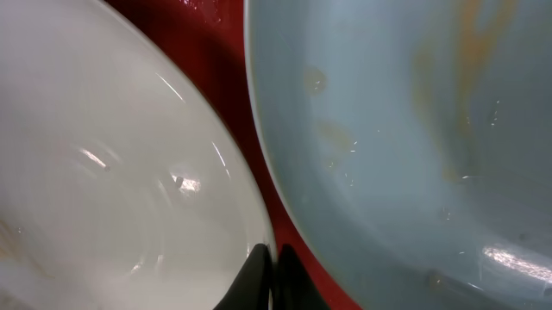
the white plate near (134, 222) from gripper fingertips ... 64 millimeters
